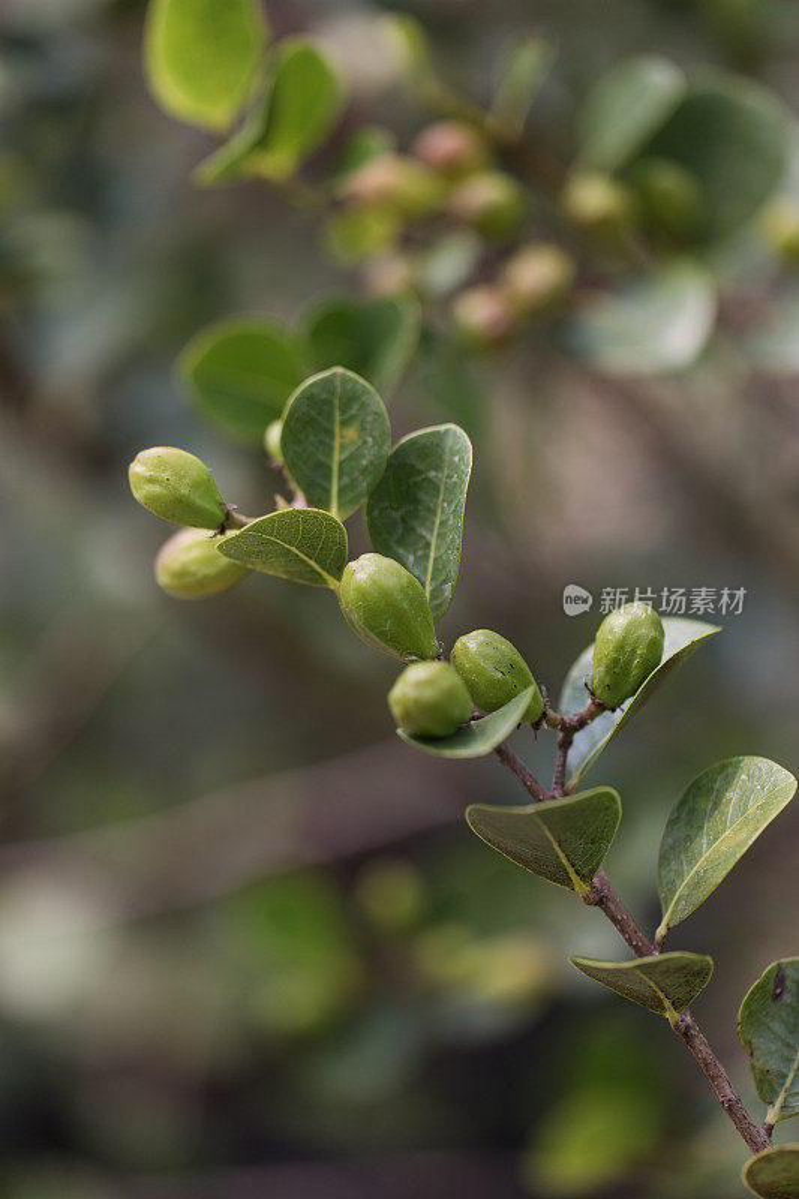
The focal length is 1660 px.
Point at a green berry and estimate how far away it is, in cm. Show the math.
Position in the image: (387, 607)
Opposite edges: (350, 562), (427, 657)
Apparent span = √((427 − 350)² + (657 − 562)²) = 122 px
Real span ≈ 1.6 cm
Distance from the camera = focal length × real span / apparent span = 1660 × 1.6 / 122 = 21.8 cm
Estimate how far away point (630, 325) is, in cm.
34.7
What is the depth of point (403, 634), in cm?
21.6
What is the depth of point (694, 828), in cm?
22.5
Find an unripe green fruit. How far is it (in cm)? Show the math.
Position in the image: (625, 652)
Opposite edges: (604, 705), (645, 604)
Apparent span = √((645 − 604)² + (705 − 604)²) = 109 px
Real span ≈ 1.4 cm
Distance from the camera = focal length × real span / apparent span = 1660 × 1.4 / 109 = 21.3 cm
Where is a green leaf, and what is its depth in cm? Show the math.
Position in the image: (424, 508)
Opposite edges: (427, 429), (433, 616)
Apparent span = √((433 − 427)² + (616 − 429)²) = 187 px
Real span ≈ 2.6 cm
Distance from the camera = focal length × real span / apparent span = 1660 × 2.6 / 187 = 23.1 cm
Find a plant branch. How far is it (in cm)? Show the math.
Position in the image: (633, 931)
Opposite edges: (547, 715), (754, 1151)
Apparent span = √((754 − 547)² + (1151 − 715)²) = 483 px
Real span ≈ 6.2 cm
Distance from the camera = focal length × real span / apparent span = 1660 × 6.2 / 483 = 21.3 cm
